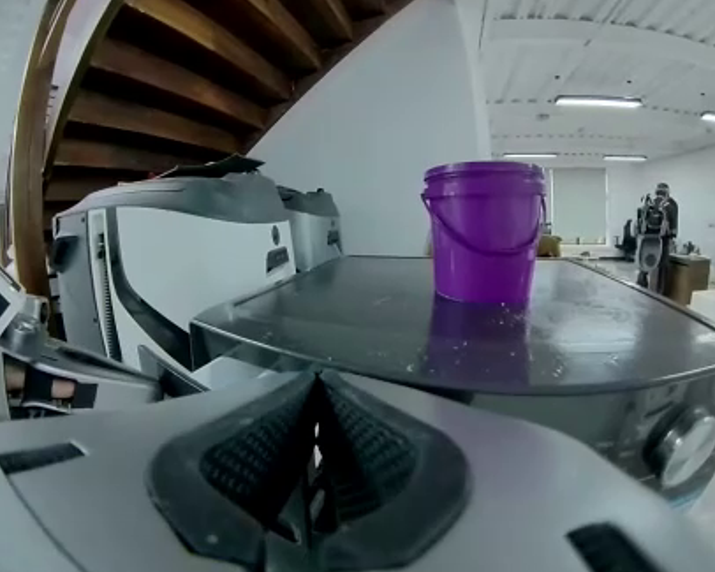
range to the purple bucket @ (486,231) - 302 mm
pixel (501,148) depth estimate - 4511 mm
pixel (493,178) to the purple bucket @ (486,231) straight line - 62 mm
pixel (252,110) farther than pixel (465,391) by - 1240 mm
